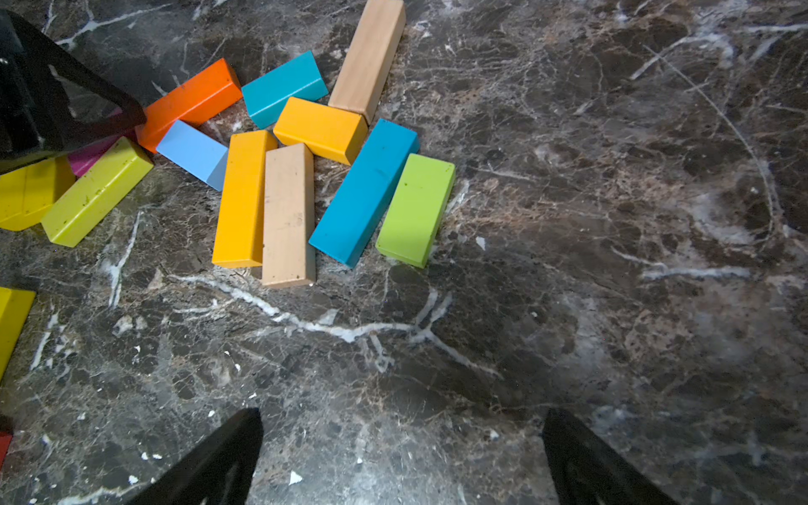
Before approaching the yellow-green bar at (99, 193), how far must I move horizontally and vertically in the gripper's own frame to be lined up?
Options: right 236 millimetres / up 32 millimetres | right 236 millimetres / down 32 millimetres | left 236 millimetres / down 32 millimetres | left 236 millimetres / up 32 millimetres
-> left 236 millimetres / up 32 millimetres
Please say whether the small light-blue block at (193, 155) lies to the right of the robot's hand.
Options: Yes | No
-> No
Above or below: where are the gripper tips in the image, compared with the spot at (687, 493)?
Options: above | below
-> above
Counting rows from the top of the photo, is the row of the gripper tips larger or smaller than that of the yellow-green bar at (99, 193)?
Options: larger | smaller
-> larger
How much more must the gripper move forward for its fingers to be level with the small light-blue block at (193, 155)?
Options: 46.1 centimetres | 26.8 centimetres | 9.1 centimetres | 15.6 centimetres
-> 15.6 centimetres
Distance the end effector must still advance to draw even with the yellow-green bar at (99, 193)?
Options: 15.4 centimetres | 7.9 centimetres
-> 15.4 centimetres
